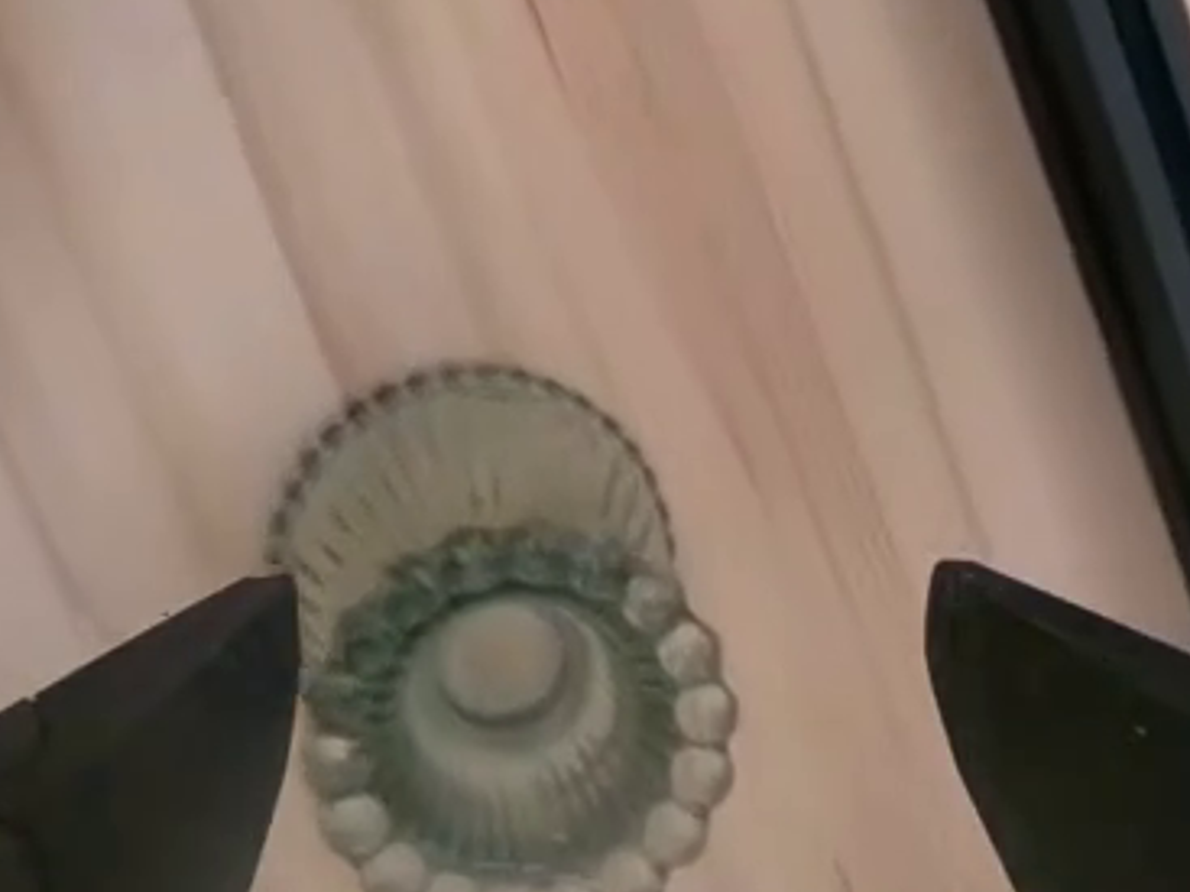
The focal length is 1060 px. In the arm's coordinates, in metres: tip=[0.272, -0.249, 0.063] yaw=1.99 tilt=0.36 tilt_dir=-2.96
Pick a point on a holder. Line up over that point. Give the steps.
Holder: pixel (491, 660)
Spot straight below the gripper: (623, 608)
Error right in the picture ≈ -0.014 m
Error up in the picture ≈ -0.005 m
Picture right, in the arm's axes = (cos(yaw), sin(yaw)) = (cos(1.99), sin(1.99)) = (-0.407, 0.913)
Picture up, in the arm's axes = (-sin(yaw), cos(yaw)) = (-0.913, -0.407)
Move = error right * picture right + error up * picture up = -0.014 * (-0.407, 0.913) + (-0.005) * (-0.913, -0.407) = (0.010, -0.011) m
New position = tip + move = (0.272, -0.249) + (0.010, -0.011) = (0.282, -0.260) m
Length of the move = sqrt(0.010^2 + (-0.011)^2) = 0.015 m
Already lined up (within 0.02 m)? 0.015 < 0.02, so yes
